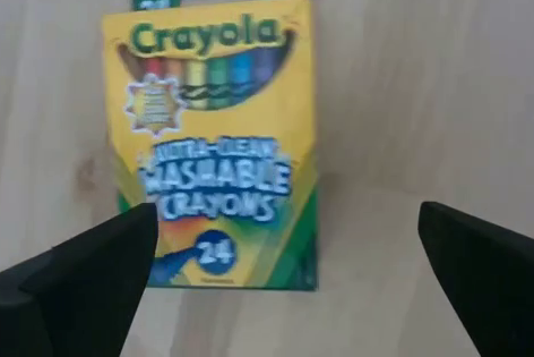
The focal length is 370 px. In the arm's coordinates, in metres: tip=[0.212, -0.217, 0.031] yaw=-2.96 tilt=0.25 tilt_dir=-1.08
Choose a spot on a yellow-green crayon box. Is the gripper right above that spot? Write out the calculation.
Yellow-green crayon box: pixel (215, 143)
Spot straight below the gripper: (291, 208)
Offset right in the image ≈ -0.025 m
Offset up in the image ≈ 0.022 m
Image right, in the arm's axes = (cos(yaw), sin(yaw)) = (cos(-2.96), sin(-2.96)) = (-0.984, -0.181)
Image up, in the arm's axes = (-sin(yaw), cos(yaw)) = (0.181, -0.984)
Move = offset right × image right + offset up × image up = -0.025 × (-0.984, -0.181) + 0.022 × (0.181, -0.984) = (0.029, -0.017) m
New position = tip + move = (0.212, -0.217) + (0.029, -0.017) = (0.241, -0.234) m
Length of the move = √(0.029² + (-0.017)²) = 0.034 m
Lined up (within 0.02 m)? 0.034 ≥ 0.02, so no
